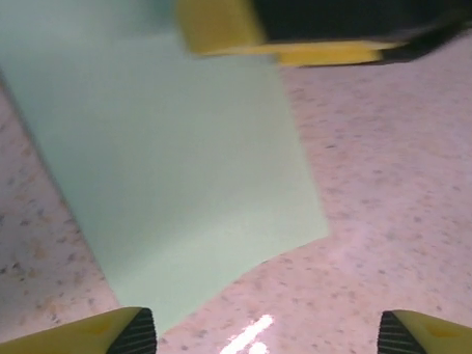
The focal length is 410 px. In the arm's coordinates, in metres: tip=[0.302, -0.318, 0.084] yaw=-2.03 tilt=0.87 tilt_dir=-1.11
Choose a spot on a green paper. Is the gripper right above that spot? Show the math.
Green paper: at (170, 148)
Where the gripper would land: (153, 297)
Offset right in the image ≈ 0.004 m
Offset up in the image ≈ 0.059 m
Image right, in the arm's axes = (cos(yaw), sin(yaw)) = (cos(-2.03), sin(-2.03)) = (-0.443, -0.896)
Image up, in the arm's axes = (-sin(yaw), cos(yaw)) = (0.896, -0.443)
Move = offset right × image right + offset up × image up = 0.004 × (-0.443, -0.896) + 0.059 × (0.896, -0.443) = (0.051, -0.030) m
Target = tip + move = (0.302, -0.318) + (0.051, -0.030) = (0.353, -0.348) m
Distance to move = √(0.051² + (-0.030)²) = 0.059 m
Lined up (within 0.02 m)? 0.059 ≥ 0.02, so no
